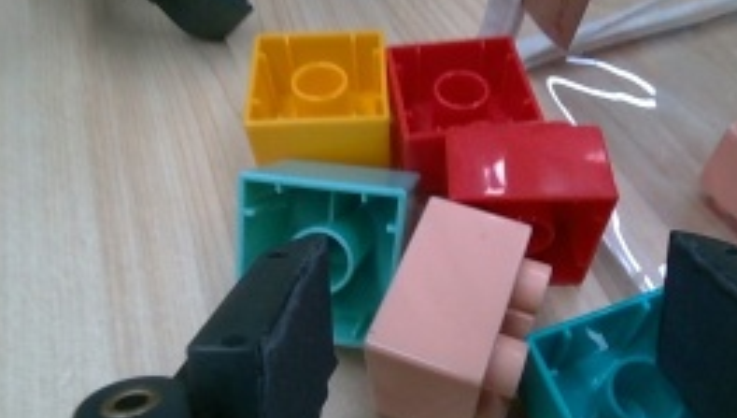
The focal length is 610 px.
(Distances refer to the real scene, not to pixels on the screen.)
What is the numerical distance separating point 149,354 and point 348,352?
0.041 metres

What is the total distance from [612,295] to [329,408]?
0.214 feet

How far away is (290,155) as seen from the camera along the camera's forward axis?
0.461 ft

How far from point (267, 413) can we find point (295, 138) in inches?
3.23

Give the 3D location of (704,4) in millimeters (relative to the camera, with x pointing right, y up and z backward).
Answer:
(107, 65, -185)

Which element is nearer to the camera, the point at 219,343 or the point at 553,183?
the point at 219,343

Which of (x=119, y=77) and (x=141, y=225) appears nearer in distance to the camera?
(x=141, y=225)

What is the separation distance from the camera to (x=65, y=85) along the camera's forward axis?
0.183m

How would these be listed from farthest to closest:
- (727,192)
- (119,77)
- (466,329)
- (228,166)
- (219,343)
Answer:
1. (119,77)
2. (228,166)
3. (727,192)
4. (466,329)
5. (219,343)

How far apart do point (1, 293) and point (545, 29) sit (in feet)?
0.450

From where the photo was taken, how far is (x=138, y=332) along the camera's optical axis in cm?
13.3

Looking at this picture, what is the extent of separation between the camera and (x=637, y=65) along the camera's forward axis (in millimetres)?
173

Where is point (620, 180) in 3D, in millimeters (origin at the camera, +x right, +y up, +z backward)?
(64, 7, -148)

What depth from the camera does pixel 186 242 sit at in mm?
146

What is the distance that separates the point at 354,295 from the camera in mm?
122

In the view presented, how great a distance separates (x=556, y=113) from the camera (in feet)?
0.536

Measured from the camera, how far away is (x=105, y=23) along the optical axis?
199 mm

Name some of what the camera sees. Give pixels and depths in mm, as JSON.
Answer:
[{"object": "red blocks", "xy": [511, 141], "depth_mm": 118}, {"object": "light teal block", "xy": [371, 239], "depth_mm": 120}, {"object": "desk", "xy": [21, 178], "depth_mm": 162}, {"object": "yellow block", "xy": [318, 96], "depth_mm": 151}]
